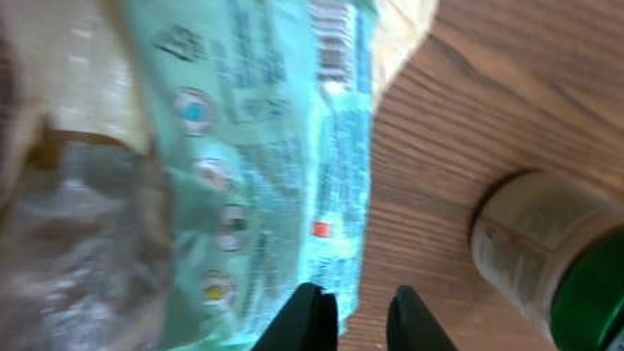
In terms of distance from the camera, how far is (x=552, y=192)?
0.20 meters

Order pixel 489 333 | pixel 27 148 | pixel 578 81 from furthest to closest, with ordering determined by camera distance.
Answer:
pixel 489 333
pixel 578 81
pixel 27 148

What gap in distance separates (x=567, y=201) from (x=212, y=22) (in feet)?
0.54

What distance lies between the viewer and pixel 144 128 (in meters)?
0.14

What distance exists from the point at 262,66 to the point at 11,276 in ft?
0.32

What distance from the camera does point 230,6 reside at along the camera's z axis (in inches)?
4.70

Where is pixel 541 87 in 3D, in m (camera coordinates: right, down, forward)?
(0.111, -0.043, 0.207)

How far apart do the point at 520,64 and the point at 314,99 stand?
12.3 cm

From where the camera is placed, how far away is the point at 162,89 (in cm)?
11.5

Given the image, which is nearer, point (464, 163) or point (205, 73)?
point (205, 73)

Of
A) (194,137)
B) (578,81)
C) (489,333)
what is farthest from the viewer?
(489,333)

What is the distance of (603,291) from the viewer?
0.16m

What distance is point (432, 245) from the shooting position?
227 millimetres

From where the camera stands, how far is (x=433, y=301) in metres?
0.24

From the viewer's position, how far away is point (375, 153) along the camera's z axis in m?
0.20

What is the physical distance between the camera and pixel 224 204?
12.6cm

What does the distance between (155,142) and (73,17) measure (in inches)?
1.54

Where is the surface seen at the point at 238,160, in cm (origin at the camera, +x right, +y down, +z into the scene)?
(-1.9, -0.4, 12.2)

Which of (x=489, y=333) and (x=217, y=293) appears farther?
(x=489, y=333)

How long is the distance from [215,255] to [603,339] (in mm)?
137

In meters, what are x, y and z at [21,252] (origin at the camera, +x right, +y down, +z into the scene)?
(-0.084, 0.022, 0.141)

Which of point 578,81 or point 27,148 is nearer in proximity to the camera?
point 27,148

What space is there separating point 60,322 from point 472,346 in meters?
0.21
